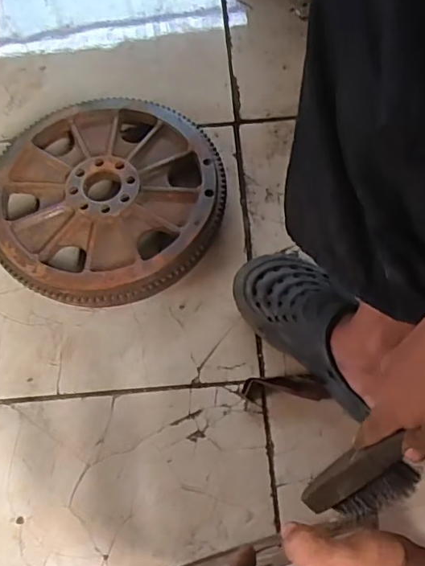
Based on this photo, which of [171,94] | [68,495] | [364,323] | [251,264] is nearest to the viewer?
[364,323]

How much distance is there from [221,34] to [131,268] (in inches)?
17.65

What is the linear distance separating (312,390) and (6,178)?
0.478 meters

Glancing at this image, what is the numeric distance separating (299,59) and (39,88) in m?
0.419

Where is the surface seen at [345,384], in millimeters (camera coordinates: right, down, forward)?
(145, 111, 592)

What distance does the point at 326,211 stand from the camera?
50.1cm

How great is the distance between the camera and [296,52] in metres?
0.896

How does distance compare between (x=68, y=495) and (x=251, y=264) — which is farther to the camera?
(x=251, y=264)

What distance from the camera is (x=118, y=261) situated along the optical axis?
0.679 meters

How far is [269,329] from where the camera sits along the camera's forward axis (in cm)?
64.1

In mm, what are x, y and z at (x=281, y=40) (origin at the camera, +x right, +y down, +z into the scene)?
(113, -396, 903)

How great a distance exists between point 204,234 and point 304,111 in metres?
0.243

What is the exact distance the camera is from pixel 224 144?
2.647 ft

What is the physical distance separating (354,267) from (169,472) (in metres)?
0.305

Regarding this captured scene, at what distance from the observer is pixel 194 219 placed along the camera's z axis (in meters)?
0.703

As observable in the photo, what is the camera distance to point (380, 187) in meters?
0.461

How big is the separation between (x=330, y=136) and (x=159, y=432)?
37.3cm

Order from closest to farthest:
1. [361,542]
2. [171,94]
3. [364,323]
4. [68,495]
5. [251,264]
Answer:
[361,542] < [364,323] < [68,495] < [251,264] < [171,94]

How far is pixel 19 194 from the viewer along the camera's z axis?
733 mm

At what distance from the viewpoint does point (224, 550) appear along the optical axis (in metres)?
0.564

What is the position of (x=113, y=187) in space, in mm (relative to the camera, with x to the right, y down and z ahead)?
(-136, -130, 751)

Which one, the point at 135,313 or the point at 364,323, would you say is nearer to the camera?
the point at 364,323

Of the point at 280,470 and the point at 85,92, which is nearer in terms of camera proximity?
the point at 280,470
